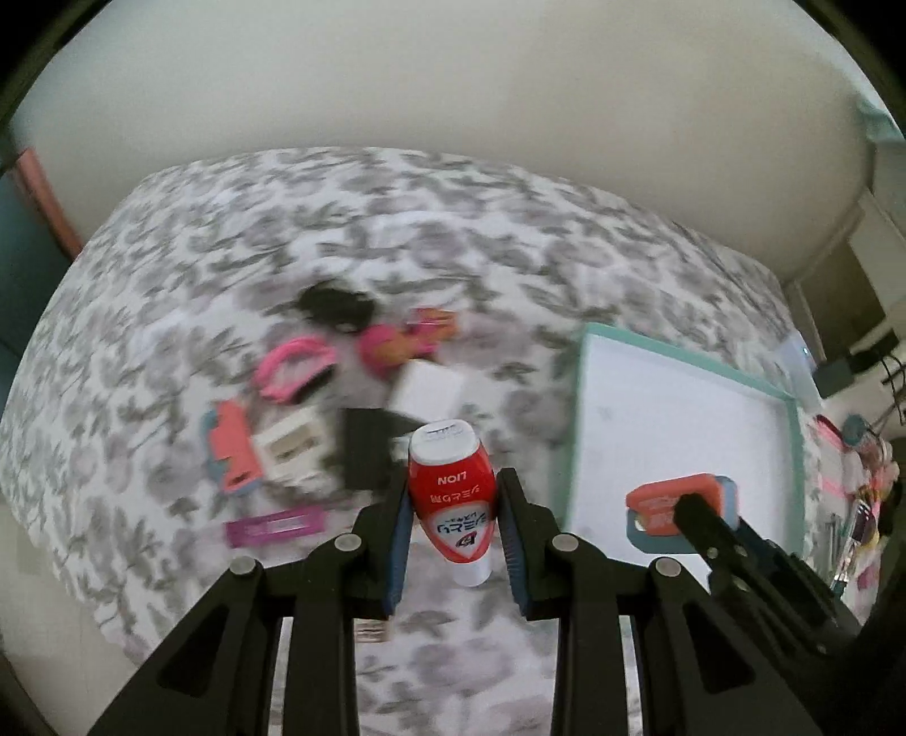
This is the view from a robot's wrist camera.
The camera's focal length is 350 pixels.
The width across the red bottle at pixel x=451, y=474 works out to 2.6 cm.
